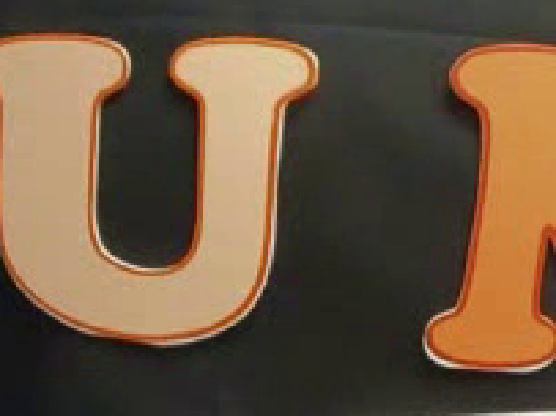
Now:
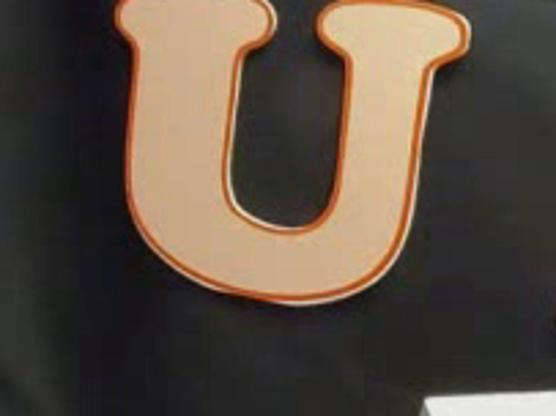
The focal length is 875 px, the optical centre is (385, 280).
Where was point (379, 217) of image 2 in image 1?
[241, 253]
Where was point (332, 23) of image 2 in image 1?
[184, 64]
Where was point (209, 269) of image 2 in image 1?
[81, 313]
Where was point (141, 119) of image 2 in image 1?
[7, 169]
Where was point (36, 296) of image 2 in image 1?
out of view
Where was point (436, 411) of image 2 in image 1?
out of view
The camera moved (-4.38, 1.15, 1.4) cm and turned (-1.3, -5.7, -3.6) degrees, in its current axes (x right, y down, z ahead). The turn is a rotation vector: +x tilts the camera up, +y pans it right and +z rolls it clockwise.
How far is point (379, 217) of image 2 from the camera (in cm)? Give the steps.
Same point in image 1: (241, 253)
Lens distortion: too large to triangulate
Estimated depth ≈ 75.6 cm
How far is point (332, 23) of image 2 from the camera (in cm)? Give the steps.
Same point in image 1: (184, 64)
Lens distortion: too large to triangulate
Estimated depth ≈ 72.8 cm
